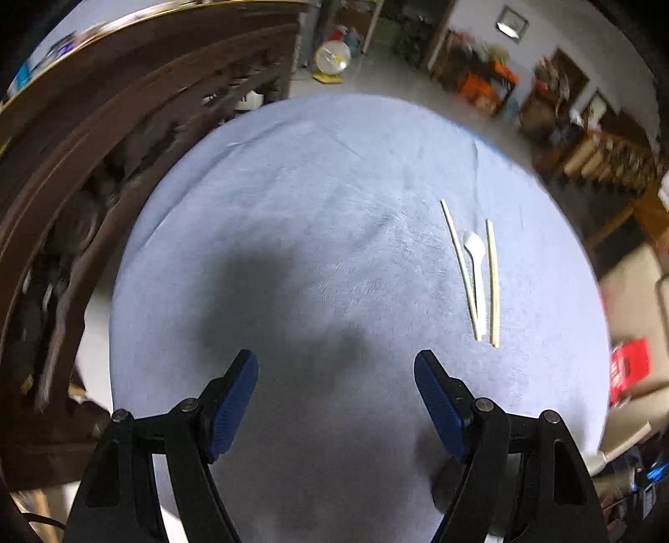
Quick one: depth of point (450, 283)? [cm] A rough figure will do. 26
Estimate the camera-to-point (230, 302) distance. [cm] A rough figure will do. 20
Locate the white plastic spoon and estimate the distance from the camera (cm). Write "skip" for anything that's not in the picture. (477, 267), 28 cm
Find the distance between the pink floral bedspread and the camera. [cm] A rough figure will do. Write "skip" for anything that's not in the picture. skip
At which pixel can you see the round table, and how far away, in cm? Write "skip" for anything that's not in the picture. (314, 208), 26 cm
